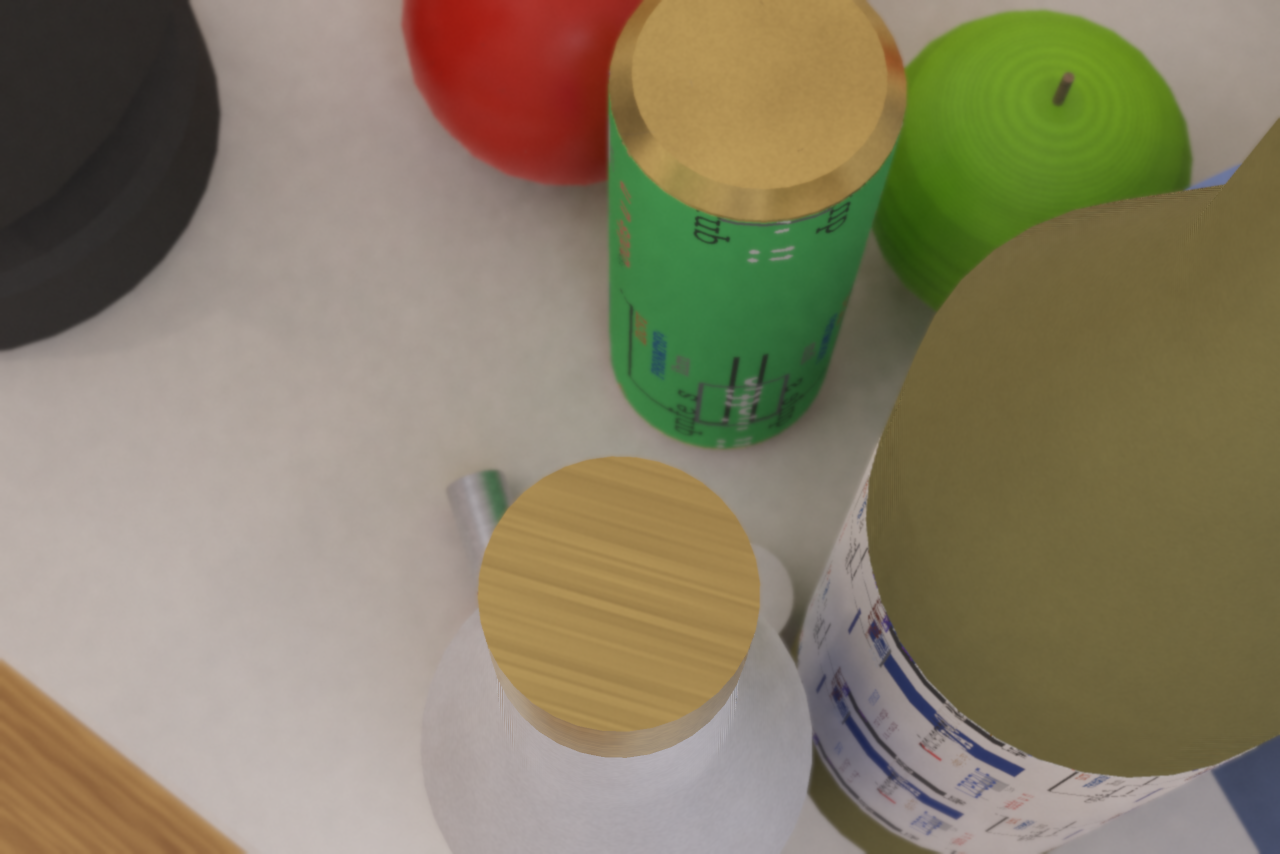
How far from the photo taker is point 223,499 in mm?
442

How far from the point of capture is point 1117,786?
11.07 inches

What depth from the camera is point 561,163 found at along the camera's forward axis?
430 mm

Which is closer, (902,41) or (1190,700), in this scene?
(1190,700)

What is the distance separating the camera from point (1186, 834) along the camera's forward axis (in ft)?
1.38

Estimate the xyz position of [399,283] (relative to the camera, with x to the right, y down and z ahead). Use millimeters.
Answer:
(-59, -35, 460)

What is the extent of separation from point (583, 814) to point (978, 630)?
0.187ft

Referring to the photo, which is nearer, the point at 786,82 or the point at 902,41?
the point at 786,82

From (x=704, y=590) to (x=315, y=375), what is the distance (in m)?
0.27

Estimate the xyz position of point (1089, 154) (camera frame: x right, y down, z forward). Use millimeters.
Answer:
(96, -58, 399)

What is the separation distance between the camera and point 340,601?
43.4cm

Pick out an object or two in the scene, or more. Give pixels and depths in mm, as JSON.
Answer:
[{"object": "bottle", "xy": [617, 680], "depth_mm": 195}]

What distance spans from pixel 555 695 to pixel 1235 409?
7.8cm

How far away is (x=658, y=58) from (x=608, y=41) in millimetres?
82

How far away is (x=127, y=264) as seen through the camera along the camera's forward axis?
444 millimetres

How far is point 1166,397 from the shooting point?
0.674ft

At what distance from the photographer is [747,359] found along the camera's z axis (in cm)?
38.7

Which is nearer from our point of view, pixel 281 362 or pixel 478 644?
pixel 478 644
